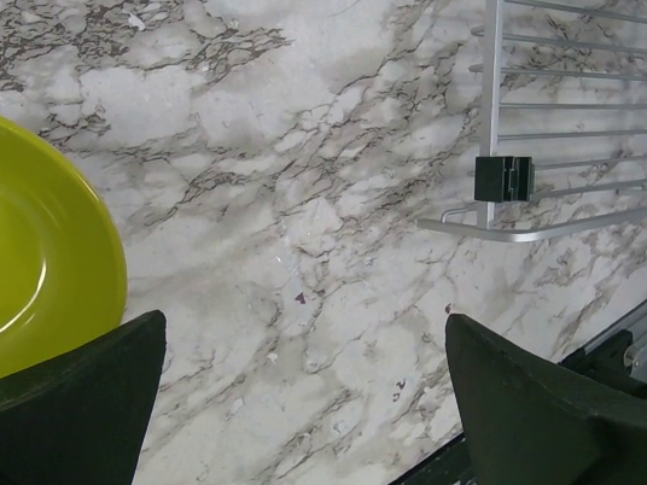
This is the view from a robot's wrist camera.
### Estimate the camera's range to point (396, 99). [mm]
352mm

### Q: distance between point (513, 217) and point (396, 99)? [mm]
177mm

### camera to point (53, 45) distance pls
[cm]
23.9cm

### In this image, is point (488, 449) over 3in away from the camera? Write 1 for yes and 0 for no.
1

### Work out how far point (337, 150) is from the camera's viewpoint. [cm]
33.3cm

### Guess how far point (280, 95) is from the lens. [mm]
305mm

